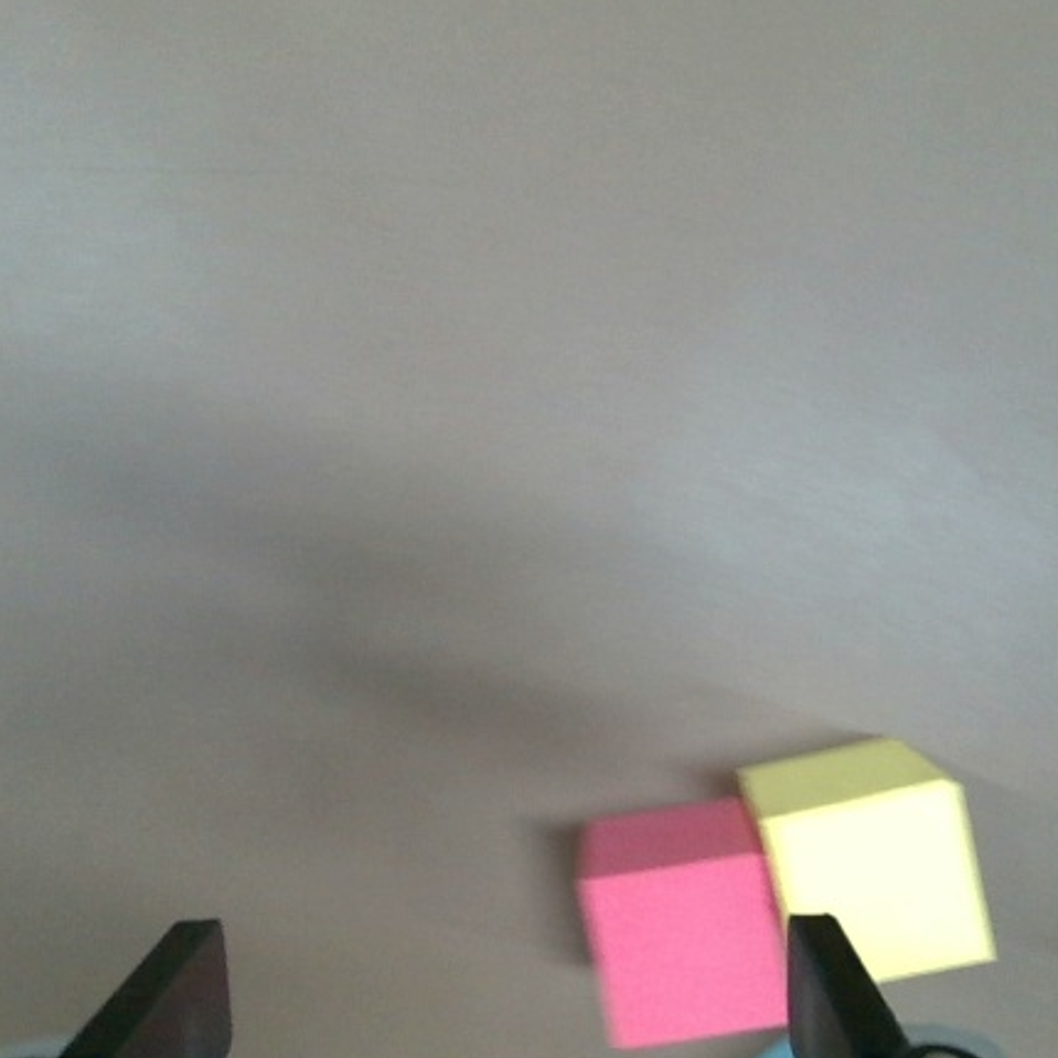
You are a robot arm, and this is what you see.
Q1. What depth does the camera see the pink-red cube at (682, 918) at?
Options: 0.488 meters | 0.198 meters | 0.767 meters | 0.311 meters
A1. 0.311 meters

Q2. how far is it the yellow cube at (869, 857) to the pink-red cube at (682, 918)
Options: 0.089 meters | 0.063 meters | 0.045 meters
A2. 0.063 meters

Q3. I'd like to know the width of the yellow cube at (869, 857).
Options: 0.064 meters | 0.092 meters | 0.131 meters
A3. 0.064 meters

